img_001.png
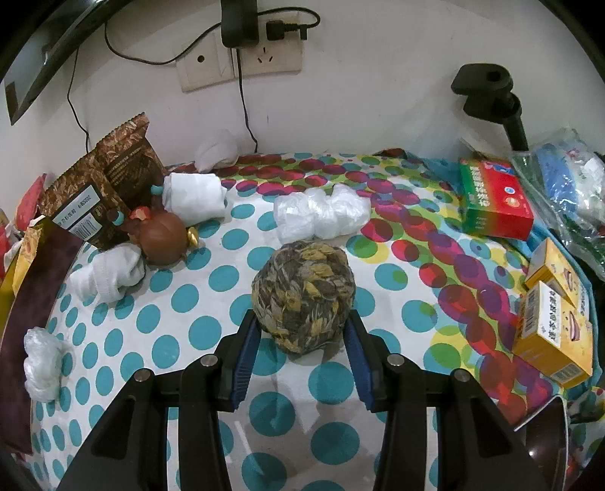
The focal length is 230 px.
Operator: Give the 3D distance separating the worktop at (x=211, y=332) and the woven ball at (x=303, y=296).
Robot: 0.081m
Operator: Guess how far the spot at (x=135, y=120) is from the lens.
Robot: 0.113m
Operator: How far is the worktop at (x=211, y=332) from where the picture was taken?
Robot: 0.134m
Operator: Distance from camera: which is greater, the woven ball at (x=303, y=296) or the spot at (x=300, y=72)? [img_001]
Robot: the spot at (x=300, y=72)
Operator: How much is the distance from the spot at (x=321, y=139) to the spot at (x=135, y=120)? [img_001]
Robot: 0.231m
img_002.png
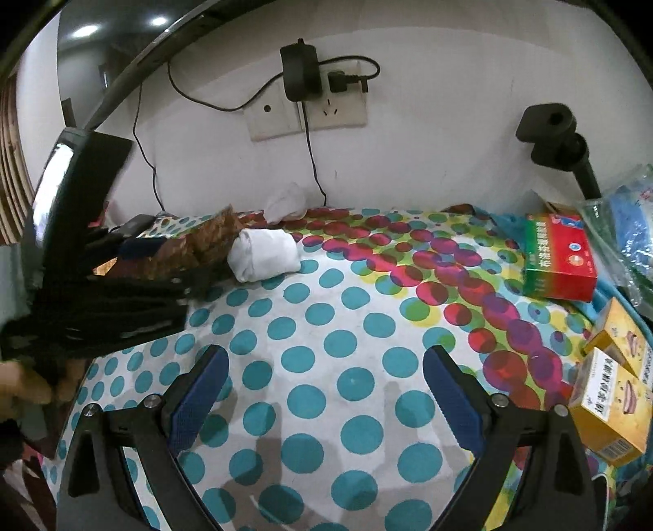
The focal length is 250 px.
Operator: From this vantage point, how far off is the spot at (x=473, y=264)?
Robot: 0.212m
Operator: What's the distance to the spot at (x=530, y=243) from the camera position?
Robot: 0.175m
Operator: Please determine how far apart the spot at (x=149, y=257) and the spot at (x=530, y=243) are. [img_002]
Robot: 0.342m
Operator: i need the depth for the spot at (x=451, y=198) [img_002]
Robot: 0.287m
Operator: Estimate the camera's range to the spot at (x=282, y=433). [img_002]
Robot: 0.127m
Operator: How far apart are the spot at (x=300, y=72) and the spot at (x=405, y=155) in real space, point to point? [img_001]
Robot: 0.177m
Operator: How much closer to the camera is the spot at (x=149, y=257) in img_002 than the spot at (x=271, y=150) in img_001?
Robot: 0.127m
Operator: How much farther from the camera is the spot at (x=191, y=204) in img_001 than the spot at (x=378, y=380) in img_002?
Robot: 0.032m
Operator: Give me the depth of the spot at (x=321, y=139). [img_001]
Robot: 0.284m
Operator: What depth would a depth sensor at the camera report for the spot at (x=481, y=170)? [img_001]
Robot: 0.188m
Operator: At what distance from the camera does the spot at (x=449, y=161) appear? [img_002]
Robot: 0.258m
